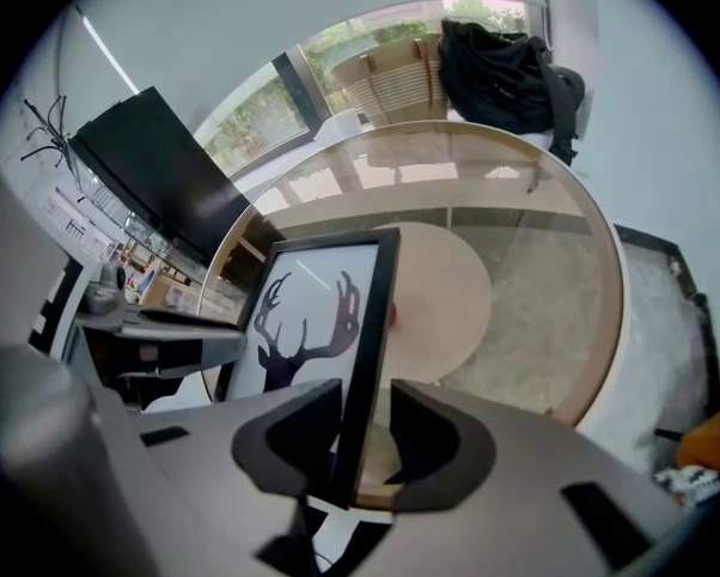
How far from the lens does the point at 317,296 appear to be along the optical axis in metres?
0.141

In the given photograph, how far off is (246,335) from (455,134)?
0.471 meters

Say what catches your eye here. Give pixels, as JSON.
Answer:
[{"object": "dark screen", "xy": [160, 170]}]

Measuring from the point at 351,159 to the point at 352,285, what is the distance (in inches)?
15.76

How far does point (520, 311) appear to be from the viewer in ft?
0.897

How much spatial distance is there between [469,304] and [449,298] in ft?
0.139

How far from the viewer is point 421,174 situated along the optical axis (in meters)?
0.370

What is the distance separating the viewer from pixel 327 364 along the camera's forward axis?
0.395 feet

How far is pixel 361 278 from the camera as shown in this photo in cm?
13.4

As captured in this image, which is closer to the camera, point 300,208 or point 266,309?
point 266,309

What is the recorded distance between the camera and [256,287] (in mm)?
162

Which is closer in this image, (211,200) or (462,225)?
(462,225)

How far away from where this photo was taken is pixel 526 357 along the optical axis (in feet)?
0.780

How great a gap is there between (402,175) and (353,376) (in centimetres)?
44.4

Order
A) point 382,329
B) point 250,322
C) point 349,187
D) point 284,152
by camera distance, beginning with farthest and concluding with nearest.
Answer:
1. point 284,152
2. point 349,187
3. point 250,322
4. point 382,329

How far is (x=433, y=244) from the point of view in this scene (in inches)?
16.59

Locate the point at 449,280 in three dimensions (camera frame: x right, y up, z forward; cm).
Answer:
(19.1, 1.7, 36.2)

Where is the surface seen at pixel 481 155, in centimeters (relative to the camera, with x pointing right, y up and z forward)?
(23.1, 25.6, 25.8)
